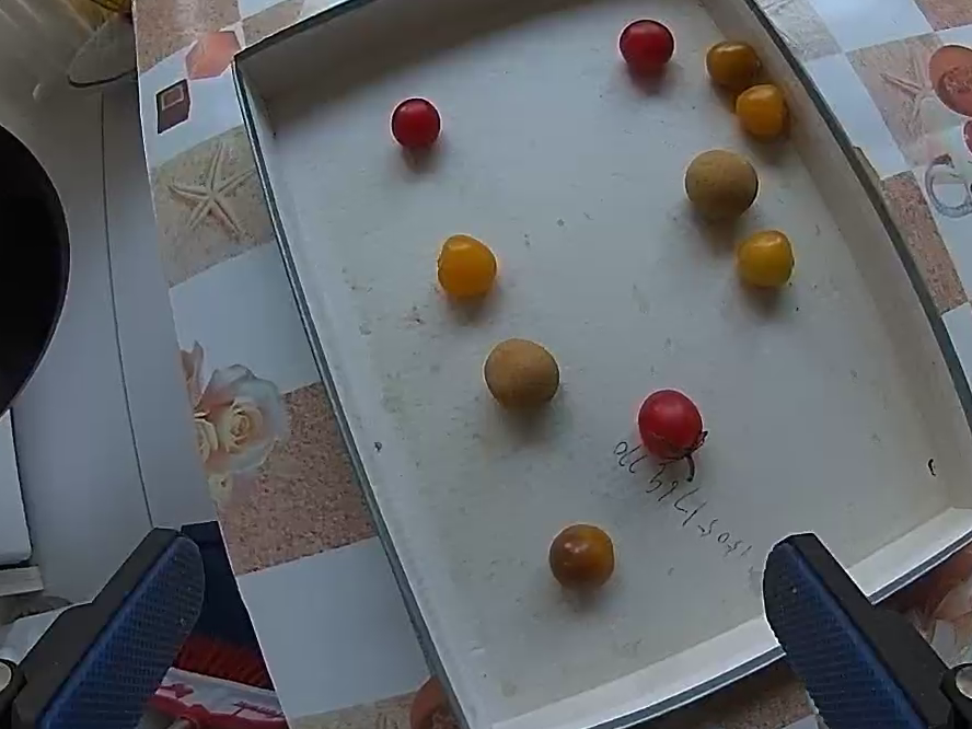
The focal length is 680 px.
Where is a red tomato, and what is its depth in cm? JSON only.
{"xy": [670, 425], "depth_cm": 22.3}
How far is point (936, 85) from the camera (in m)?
0.260
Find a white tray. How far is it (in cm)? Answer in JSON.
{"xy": [841, 420], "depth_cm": 23.5}
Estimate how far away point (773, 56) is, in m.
0.243
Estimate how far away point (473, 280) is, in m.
0.246
